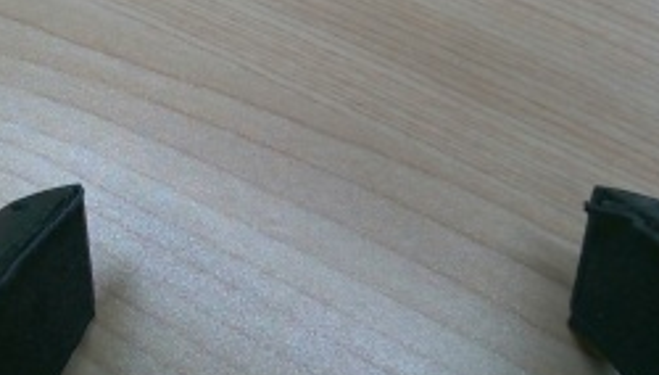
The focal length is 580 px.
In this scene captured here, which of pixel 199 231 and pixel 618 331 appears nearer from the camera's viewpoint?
pixel 618 331

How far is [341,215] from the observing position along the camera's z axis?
4.45 inches

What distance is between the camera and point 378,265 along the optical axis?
109mm

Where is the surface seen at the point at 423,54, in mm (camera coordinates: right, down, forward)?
(21, -30, 130)

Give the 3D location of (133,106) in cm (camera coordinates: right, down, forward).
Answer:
(-4.2, -1.7, 12.0)

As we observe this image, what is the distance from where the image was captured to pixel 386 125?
12.2 cm

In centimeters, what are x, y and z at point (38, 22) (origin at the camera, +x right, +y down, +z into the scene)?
(-6.8, -3.9, 12.7)

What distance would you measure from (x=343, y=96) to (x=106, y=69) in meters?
0.05

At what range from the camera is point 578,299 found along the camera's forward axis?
0.326ft

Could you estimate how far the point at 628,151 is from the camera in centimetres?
12.3

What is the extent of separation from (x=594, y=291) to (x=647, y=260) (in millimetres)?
12

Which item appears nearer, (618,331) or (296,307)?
(618,331)

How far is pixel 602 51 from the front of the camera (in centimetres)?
13.3

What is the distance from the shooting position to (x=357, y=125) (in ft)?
0.40

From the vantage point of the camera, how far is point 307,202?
11.4 cm

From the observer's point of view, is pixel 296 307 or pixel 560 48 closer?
pixel 296 307

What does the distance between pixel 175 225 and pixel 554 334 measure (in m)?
0.07

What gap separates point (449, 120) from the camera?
4.86 inches

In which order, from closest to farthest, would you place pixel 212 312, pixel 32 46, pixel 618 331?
pixel 618 331 → pixel 212 312 → pixel 32 46

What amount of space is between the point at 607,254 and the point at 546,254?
0.03m

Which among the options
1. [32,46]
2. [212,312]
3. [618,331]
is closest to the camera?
[618,331]

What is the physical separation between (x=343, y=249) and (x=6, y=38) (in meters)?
0.09
